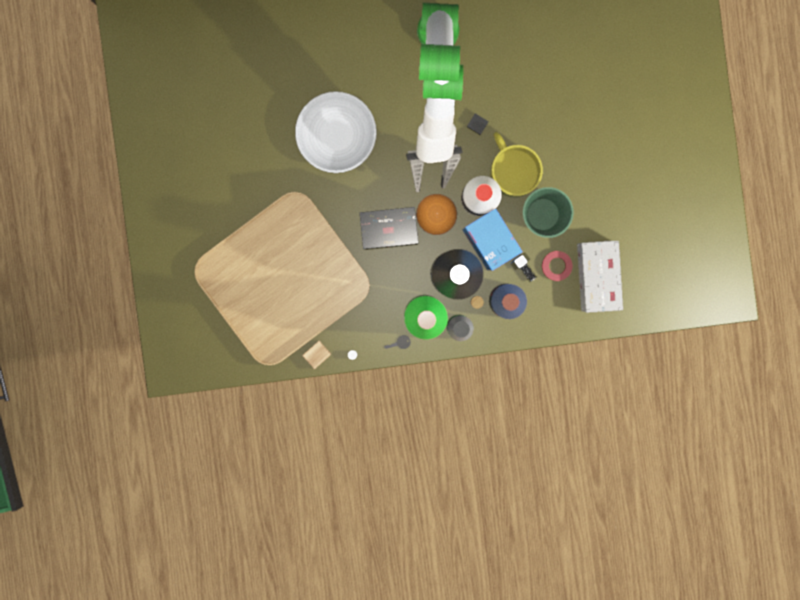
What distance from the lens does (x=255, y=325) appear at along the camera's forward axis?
114.75 inches

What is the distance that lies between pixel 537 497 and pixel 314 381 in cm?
60.5

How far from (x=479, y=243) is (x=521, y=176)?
221mm

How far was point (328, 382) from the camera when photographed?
373.5cm

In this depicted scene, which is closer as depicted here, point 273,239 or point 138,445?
point 273,239

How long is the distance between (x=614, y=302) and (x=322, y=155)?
1.988 feet

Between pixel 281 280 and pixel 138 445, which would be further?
pixel 138 445

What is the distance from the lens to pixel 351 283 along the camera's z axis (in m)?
2.91

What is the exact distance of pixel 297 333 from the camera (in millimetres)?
2915

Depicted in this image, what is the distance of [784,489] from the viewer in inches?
147.19

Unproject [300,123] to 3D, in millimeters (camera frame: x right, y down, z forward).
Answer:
(-184, -327, 2875)

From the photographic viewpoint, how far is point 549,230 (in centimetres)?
288.6

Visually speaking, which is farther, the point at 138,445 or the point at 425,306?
the point at 138,445

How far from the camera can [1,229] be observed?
3728 millimetres

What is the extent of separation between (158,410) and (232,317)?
89.5 centimetres

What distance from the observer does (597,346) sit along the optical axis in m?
3.73

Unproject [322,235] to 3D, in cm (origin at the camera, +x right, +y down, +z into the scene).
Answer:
(-14.5, -12.1, 291.1)

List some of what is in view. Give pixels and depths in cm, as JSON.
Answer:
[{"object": "block", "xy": [477, 124], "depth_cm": 289.1}]
